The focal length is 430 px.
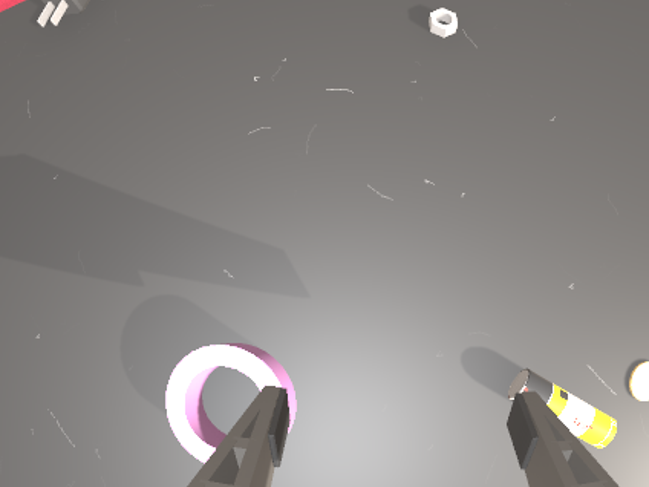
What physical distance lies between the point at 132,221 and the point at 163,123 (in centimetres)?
4.9

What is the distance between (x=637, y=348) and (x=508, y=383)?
6.6 centimetres

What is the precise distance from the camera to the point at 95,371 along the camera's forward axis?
0.560ft

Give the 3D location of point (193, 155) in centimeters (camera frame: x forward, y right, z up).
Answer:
(18.5, -6.0, 3.9)

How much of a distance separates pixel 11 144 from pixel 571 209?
0.299 m

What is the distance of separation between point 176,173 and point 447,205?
0.120 m

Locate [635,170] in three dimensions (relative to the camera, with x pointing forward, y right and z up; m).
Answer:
(0.165, 0.150, 0.035)

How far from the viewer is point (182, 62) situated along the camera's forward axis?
196 mm

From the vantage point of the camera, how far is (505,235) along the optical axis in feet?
0.545

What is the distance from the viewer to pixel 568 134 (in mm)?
172

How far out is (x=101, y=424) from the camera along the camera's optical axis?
0.166m

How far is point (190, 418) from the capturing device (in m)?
0.148

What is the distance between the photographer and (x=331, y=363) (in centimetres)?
16.3

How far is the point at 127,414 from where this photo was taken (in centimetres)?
16.6
